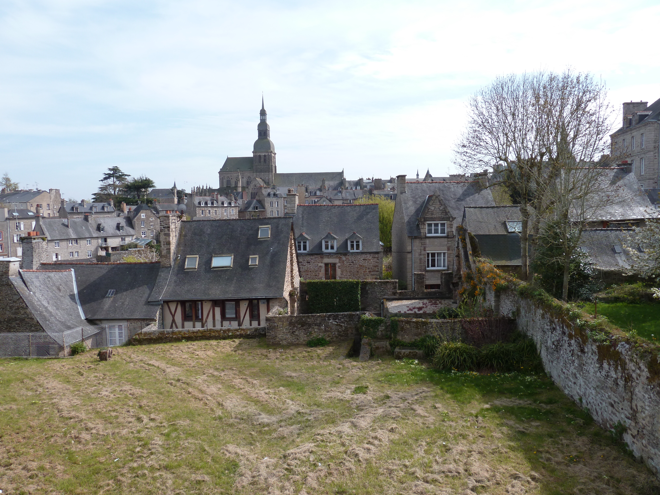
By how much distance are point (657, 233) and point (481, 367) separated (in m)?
6.90

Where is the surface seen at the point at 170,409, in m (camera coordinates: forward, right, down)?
(10.66, -3.91, 3.97)

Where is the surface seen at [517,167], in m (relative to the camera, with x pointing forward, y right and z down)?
(18.19, 7.84, -3.34)

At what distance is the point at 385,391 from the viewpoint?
11.4m

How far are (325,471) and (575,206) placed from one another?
13.9 meters

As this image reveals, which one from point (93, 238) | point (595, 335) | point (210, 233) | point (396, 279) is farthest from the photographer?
point (93, 238)

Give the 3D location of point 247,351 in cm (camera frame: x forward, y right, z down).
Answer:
(1627, -308, 386)

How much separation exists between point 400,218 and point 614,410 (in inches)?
905

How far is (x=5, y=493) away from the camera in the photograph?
7.35 metres

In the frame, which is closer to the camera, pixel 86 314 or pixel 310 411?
pixel 310 411

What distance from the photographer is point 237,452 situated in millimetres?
8539

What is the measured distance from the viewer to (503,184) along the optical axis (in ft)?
68.7

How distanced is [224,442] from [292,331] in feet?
26.8

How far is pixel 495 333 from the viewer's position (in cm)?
1420

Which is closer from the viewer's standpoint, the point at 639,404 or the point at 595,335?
the point at 639,404

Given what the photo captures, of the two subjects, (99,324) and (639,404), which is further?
(99,324)

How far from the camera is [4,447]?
348 inches

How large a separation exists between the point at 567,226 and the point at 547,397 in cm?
727

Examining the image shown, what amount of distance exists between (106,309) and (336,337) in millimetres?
10407

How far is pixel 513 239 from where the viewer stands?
23.4 meters

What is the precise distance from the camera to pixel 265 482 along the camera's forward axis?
7.53m

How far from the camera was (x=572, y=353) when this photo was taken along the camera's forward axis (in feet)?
33.3

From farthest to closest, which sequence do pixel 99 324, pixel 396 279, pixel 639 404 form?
pixel 396 279 → pixel 99 324 → pixel 639 404
